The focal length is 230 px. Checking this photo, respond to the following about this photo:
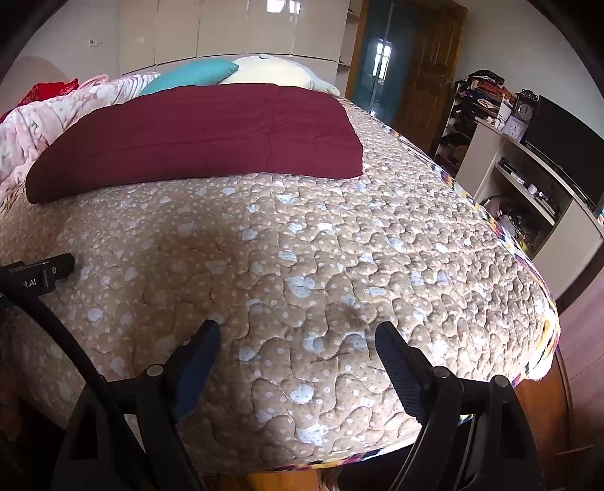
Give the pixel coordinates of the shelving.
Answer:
(529, 181)

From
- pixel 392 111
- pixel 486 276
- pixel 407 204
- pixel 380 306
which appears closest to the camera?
pixel 380 306

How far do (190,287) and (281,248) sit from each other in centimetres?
7.2

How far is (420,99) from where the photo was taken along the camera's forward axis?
1993 mm

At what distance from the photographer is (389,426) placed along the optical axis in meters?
0.114

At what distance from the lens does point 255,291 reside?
0.481ft

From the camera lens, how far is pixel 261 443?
102 millimetres

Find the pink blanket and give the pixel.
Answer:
(45, 117)

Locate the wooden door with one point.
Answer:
(427, 64)

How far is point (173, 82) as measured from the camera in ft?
1.958

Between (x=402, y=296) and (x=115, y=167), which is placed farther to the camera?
(x=115, y=167)

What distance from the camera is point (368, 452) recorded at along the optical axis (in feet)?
0.424

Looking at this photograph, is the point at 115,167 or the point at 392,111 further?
the point at 392,111

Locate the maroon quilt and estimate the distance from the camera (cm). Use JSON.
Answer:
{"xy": [196, 136], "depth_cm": 19.5}

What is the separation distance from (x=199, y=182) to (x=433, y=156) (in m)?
2.535

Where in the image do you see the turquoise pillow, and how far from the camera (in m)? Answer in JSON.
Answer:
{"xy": [193, 74], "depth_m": 0.614}

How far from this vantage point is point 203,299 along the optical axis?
0.447ft

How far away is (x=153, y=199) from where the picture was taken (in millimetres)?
199

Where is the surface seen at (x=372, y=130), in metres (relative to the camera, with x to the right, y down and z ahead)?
(0.166, -0.297, 0.450)

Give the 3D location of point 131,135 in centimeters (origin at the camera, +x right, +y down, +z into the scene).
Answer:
(-18.9, -14.3, 18.4)

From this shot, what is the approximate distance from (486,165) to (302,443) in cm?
174.9

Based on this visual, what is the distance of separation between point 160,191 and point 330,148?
0.608ft
